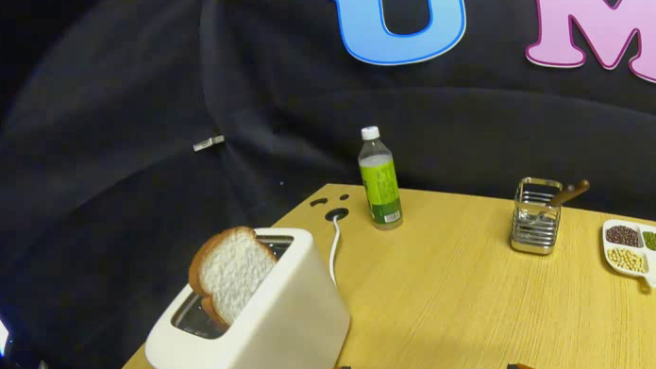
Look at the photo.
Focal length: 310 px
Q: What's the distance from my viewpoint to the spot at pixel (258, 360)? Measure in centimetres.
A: About 20.4 centimetres
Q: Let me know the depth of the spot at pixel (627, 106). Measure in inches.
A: About 15.0 inches
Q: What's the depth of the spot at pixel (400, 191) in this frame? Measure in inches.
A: About 29.6 inches
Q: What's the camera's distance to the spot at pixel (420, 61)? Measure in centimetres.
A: About 61.2 centimetres
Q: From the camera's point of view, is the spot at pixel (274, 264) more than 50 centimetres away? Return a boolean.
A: False
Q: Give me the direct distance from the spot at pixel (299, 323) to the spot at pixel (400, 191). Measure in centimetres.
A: About 54.7 centimetres
